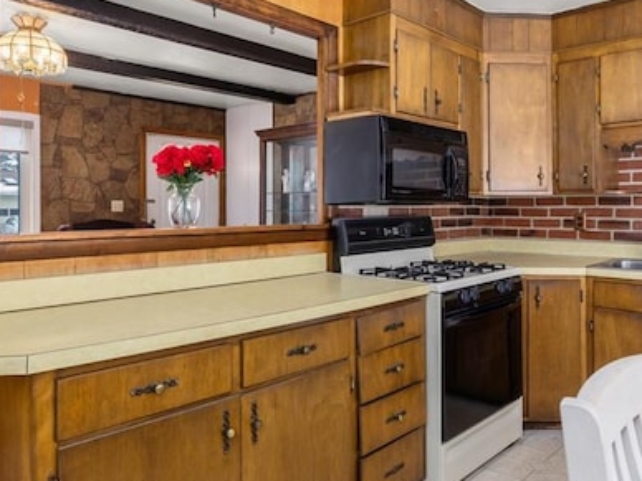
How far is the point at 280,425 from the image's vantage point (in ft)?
5.78

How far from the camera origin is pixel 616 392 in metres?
0.76

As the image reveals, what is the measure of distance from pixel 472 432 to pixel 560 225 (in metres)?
1.67

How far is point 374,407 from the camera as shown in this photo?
2092 millimetres

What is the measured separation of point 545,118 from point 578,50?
420 millimetres

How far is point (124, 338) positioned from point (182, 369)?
0.18 meters

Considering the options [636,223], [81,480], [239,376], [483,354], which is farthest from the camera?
[636,223]

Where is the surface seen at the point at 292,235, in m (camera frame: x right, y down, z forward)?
(-0.13, -0.02, 2.60)

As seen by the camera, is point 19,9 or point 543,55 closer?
point 19,9

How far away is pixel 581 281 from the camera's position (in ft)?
9.36

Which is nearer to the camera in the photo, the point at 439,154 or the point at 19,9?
the point at 19,9

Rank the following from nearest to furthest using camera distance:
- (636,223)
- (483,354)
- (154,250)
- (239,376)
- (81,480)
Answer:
(81,480) < (239,376) < (154,250) < (483,354) < (636,223)

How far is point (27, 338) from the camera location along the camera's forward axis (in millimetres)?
1440

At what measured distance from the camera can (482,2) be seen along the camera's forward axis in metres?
3.08

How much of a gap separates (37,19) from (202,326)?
122 cm

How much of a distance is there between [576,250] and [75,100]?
2.89 meters

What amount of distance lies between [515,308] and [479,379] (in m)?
0.48

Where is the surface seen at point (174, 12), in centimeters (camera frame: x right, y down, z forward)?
(-58, -92, 229)

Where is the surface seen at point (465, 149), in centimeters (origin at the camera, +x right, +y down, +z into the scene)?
(78, -49, 298)

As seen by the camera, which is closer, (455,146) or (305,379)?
(305,379)

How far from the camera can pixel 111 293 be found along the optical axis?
2.01 meters

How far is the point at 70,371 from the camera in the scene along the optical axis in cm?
134

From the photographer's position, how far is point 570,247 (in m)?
3.48
